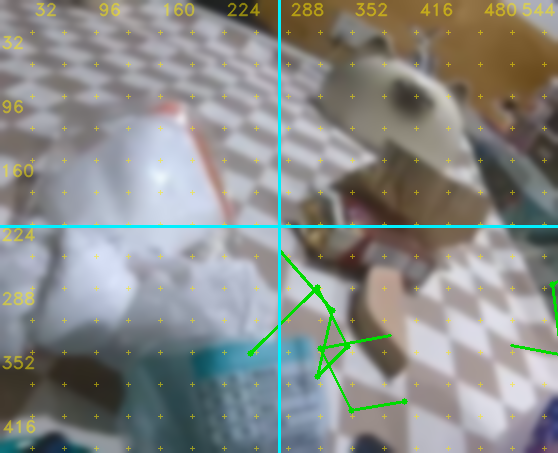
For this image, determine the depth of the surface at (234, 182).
approximately 37.9cm
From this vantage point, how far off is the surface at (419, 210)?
approximately 38.9cm
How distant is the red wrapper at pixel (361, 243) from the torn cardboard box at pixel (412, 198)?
approximately 7.5cm
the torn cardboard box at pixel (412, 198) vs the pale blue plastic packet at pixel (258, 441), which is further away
the torn cardboard box
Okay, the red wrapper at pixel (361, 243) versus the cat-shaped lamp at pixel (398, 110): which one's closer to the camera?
the red wrapper
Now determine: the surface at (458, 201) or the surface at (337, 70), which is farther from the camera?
the surface at (337, 70)
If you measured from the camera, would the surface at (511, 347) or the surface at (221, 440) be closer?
the surface at (221, 440)
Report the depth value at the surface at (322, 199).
approximately 36.2cm
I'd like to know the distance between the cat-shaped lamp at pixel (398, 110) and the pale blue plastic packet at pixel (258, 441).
approximately 51.7cm
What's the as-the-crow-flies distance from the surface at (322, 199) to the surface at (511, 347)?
approximately 17.7cm
